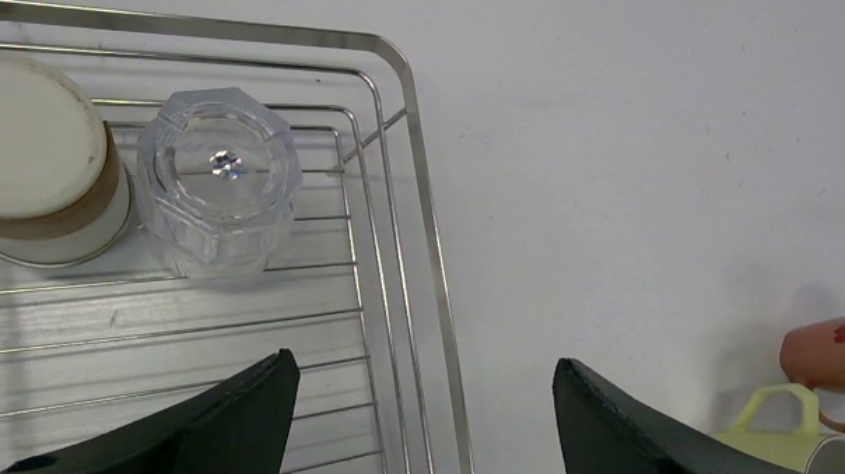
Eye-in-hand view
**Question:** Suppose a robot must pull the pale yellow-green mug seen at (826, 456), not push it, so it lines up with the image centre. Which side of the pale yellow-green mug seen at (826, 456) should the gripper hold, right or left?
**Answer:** left

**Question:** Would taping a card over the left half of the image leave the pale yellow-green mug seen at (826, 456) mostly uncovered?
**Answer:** yes

